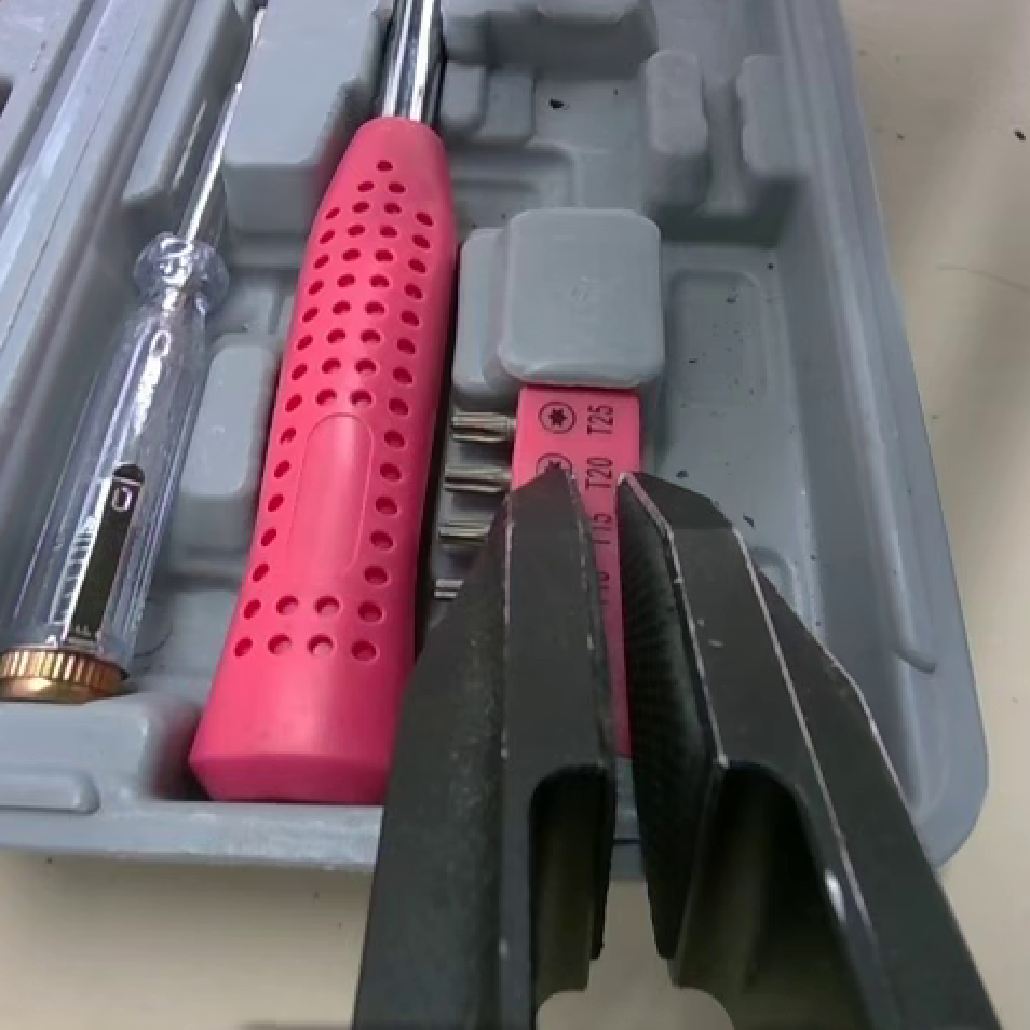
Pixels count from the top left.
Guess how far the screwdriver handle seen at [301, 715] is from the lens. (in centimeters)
Estimated at 8.4 centimeters.
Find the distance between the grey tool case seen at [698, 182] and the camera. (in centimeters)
I'd estimate 12.8 centimeters.
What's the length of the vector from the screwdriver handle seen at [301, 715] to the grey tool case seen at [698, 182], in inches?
About 3.8 inches, straight-line.
